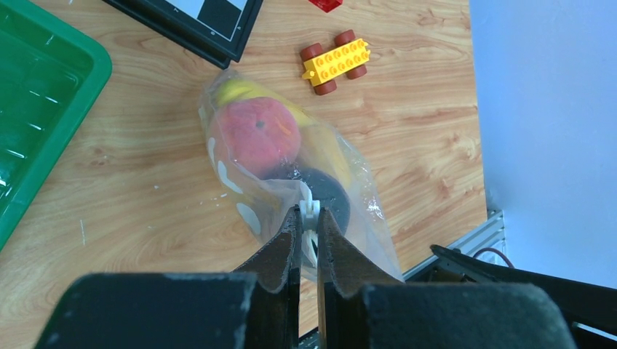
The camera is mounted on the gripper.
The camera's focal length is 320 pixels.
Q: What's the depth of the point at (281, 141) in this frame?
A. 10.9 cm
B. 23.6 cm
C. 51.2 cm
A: B
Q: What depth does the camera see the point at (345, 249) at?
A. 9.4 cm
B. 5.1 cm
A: A
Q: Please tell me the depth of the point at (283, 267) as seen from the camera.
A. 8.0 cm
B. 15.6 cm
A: A
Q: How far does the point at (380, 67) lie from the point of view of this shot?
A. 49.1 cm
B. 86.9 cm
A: A
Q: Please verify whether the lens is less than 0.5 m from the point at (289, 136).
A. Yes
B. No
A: A
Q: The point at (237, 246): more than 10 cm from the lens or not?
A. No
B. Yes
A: B
